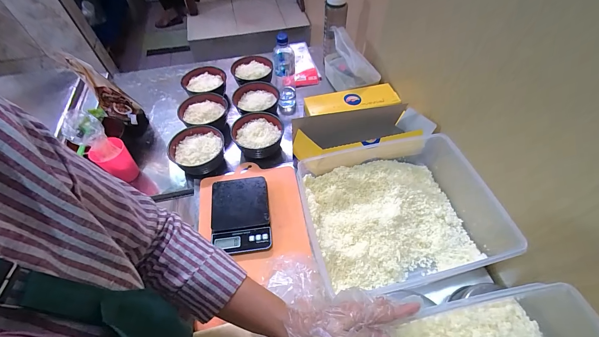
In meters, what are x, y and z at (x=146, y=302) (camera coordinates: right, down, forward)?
(-0.149, 0.131, 0.261)

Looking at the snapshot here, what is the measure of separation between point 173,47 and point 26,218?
7.674 feet

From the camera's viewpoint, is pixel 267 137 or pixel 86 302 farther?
pixel 267 137

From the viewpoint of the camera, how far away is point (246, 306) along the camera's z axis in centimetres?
33.0

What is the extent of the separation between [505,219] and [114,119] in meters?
0.979

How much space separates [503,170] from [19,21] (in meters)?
2.098

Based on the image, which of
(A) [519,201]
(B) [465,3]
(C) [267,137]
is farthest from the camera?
(C) [267,137]

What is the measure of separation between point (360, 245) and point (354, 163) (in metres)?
0.185

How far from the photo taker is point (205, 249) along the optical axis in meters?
0.359

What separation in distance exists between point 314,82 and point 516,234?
724 millimetres

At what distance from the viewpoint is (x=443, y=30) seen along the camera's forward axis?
2.237 feet

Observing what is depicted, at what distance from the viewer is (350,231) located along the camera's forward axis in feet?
1.863

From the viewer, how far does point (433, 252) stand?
57.0 centimetres

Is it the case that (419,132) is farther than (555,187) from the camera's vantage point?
Yes

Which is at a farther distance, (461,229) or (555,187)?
(461,229)

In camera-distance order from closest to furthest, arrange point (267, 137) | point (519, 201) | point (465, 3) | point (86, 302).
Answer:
point (86, 302), point (519, 201), point (465, 3), point (267, 137)

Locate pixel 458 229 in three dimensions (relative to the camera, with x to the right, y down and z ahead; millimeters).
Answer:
(357, 136, 600)

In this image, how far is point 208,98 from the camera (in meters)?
0.825

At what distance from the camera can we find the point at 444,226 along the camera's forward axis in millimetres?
598

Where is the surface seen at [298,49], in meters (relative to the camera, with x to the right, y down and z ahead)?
(-0.003, -0.453, 1.020)

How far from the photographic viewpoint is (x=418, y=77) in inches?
32.91

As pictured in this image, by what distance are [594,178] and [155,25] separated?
2717mm

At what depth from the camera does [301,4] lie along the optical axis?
1694mm
